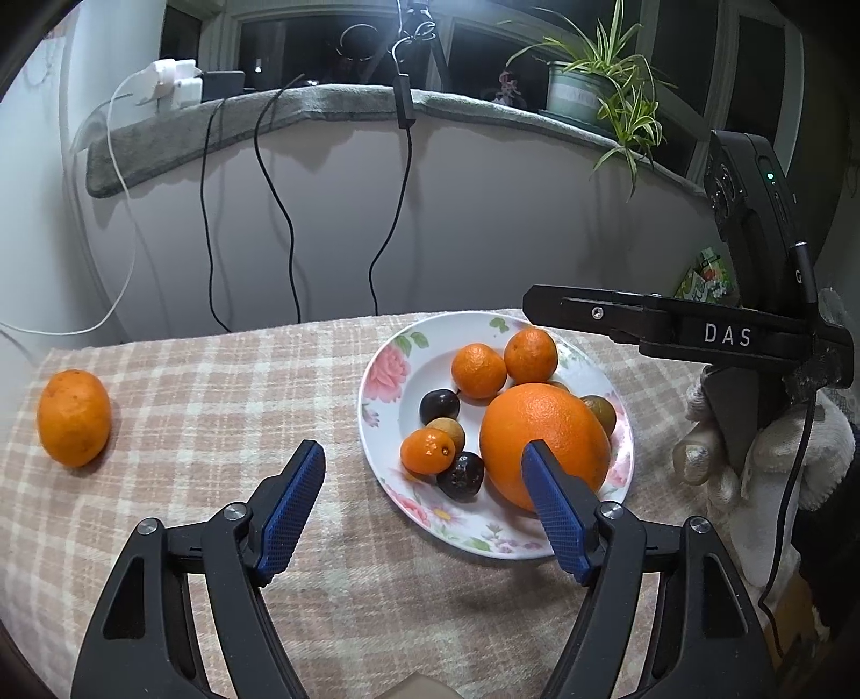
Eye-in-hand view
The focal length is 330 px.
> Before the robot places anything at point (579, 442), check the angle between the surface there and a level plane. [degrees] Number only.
16
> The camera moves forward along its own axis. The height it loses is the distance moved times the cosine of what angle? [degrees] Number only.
47
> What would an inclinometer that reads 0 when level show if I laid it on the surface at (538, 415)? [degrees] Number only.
21
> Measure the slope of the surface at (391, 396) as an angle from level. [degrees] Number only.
37
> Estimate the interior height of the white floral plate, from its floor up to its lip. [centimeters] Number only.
2.9
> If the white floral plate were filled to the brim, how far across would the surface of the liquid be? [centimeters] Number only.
16.8
